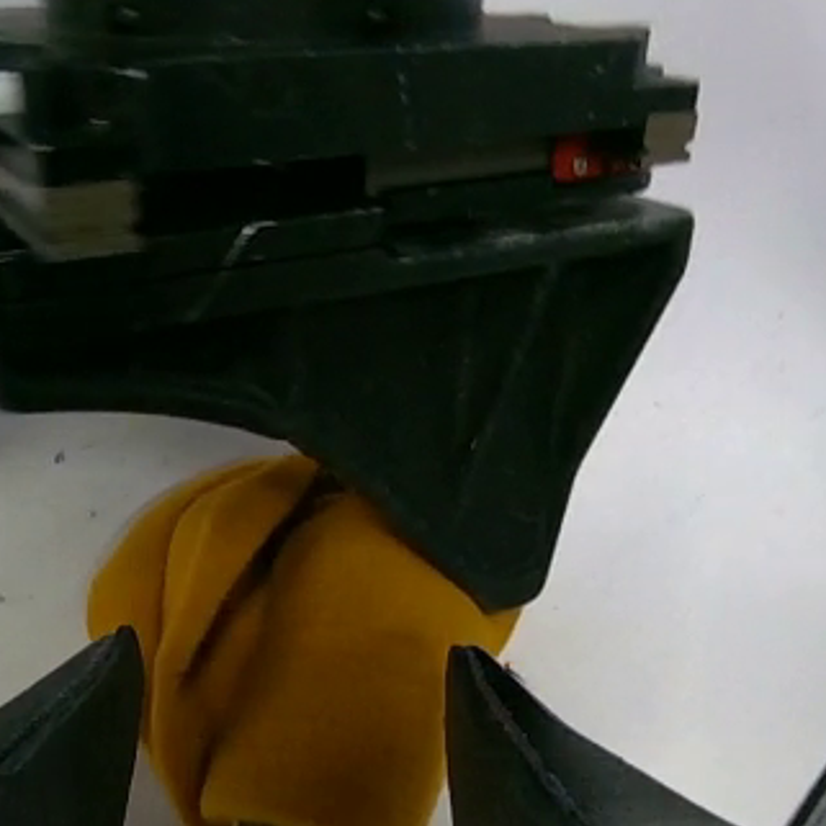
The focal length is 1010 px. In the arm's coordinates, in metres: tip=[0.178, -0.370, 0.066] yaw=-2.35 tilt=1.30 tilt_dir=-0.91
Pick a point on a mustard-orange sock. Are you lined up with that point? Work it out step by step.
Mustard-orange sock: at (286, 678)
Spot straight below the gripper: (238, 698)
Offset right in the picture ~ 0.007 m
Offset up in the picture ~ 0.003 m
Picture right, in the arm's axes = (cos(yaw), sin(yaw)) = (cos(-2.35), sin(-2.35)) = (-0.703, -0.711)
Picture up, in the arm's axes = (-sin(yaw), cos(yaw)) = (0.711, -0.703)
Move = offset right * picture right + offset up * picture up = 0.007 * (-0.703, -0.711) + 0.003 * (0.711, -0.703) = (-0.003, -0.007) m
Goal = tip + move = (0.178, -0.370) + (-0.003, -0.007) = (0.175, -0.377) m
Length of the move = sqrt((-0.003)**2 + (-0.007)**2) = 0.008 m
Lined up (within 0.02 m)? 0.008 < 0.02, so yes
